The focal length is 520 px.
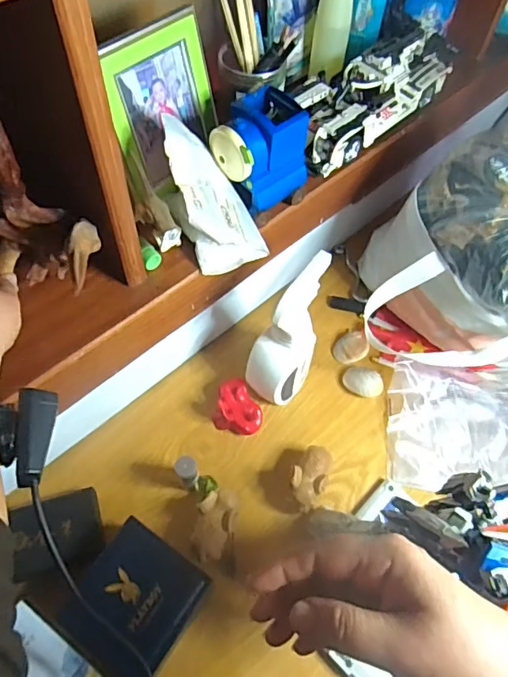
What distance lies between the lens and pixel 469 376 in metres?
0.699

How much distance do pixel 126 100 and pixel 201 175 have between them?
0.327ft

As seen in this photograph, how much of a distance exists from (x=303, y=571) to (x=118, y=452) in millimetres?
441

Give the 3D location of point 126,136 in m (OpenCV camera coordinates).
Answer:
(-0.126, -0.200, 0.502)

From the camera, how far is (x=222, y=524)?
58.0 cm

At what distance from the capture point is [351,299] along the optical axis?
2.578 ft

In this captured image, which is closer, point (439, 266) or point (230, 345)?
point (439, 266)

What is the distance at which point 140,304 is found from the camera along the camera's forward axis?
538 millimetres

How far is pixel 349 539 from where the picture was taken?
0.909 feet

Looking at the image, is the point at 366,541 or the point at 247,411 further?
the point at 247,411

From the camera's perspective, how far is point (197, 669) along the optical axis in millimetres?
561

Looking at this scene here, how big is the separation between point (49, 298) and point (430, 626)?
426 millimetres

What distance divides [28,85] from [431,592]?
516 millimetres

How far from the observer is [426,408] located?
2.210 ft

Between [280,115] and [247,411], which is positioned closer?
[280,115]

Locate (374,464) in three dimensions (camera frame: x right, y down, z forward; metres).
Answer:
(0.156, 0.163, 0.671)

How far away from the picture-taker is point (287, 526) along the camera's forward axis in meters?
0.623

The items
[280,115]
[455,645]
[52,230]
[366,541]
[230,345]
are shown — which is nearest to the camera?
[455,645]

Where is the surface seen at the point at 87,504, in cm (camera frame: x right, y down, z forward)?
(-19.5, 19.4, 60.9)

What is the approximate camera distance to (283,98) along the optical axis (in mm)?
531

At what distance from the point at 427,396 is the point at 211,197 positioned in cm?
38.6

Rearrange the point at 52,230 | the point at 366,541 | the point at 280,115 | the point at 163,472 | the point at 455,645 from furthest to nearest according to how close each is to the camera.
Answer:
the point at 163,472 > the point at 280,115 > the point at 52,230 > the point at 366,541 > the point at 455,645

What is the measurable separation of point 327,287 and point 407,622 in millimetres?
593
